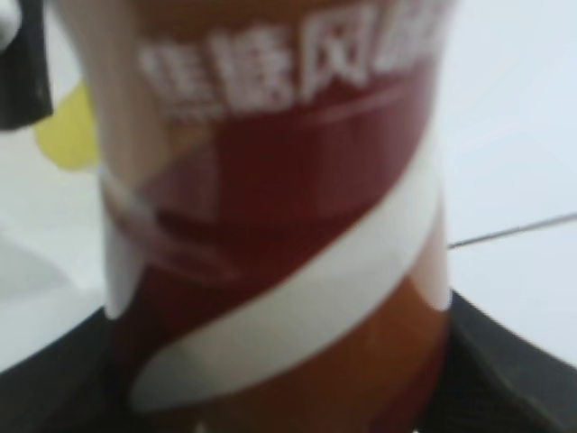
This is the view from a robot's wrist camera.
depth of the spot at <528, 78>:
15.8 in
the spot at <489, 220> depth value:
16.1 in
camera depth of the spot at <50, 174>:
14.6 in
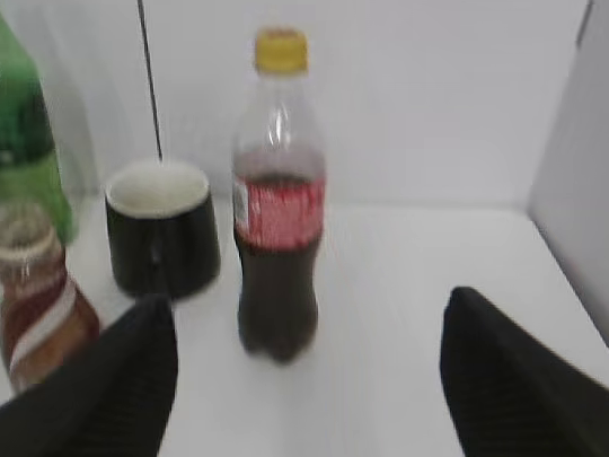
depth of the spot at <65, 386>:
3.2 in
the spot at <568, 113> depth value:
22.7 in
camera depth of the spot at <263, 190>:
13.4 in
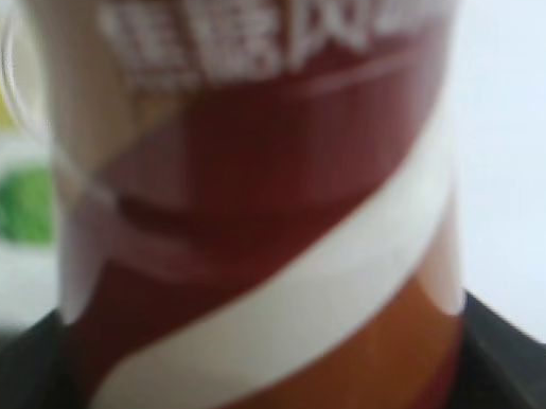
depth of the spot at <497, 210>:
15.6 in
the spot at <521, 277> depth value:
15.9 in
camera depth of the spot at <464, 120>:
15.0 in
